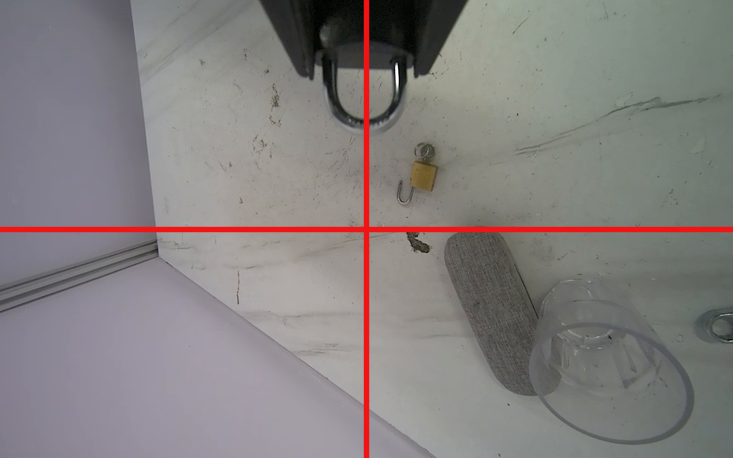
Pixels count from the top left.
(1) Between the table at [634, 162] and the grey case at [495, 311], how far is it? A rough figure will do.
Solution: ~15cm
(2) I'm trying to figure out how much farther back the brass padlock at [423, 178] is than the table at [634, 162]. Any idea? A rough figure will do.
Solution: ~7cm
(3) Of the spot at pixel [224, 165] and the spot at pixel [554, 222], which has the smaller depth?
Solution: The spot at pixel [554, 222]
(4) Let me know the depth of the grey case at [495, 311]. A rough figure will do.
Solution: ~27cm
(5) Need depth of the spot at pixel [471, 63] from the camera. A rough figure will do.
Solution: ~26cm
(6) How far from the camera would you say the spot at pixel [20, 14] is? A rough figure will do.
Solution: ~43cm
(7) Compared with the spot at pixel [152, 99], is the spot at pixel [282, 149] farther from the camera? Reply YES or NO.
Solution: NO
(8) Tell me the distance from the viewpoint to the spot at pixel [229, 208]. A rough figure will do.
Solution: ~49cm
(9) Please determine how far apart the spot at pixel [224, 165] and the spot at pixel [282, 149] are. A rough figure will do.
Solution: ~14cm
